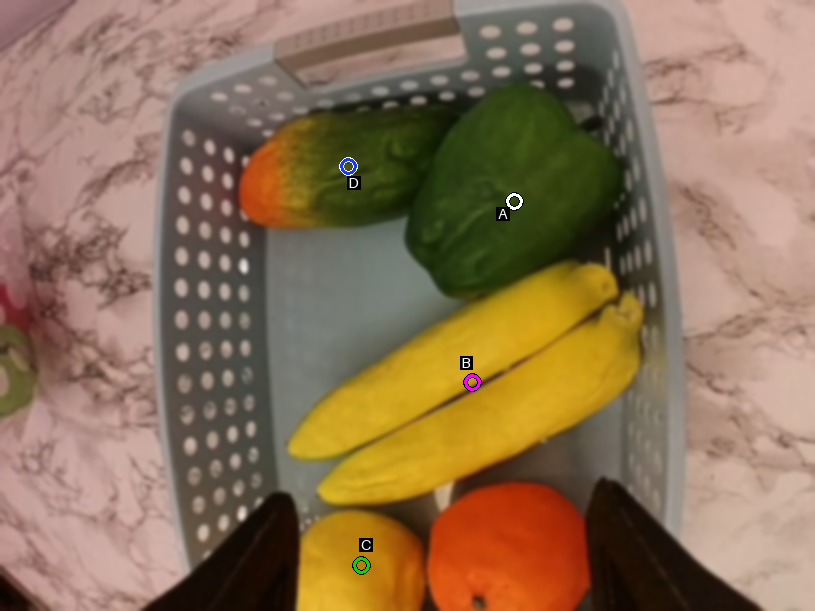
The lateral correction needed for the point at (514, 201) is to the right.
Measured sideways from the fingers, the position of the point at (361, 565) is 3 cm left.
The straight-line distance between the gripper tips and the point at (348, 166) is 15 cm.
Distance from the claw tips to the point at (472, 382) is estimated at 11 cm.
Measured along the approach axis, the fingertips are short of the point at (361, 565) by 4 cm.
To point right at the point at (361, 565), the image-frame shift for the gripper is down.
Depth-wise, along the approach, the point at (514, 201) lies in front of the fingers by 10 cm.
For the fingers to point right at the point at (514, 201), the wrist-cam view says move up.
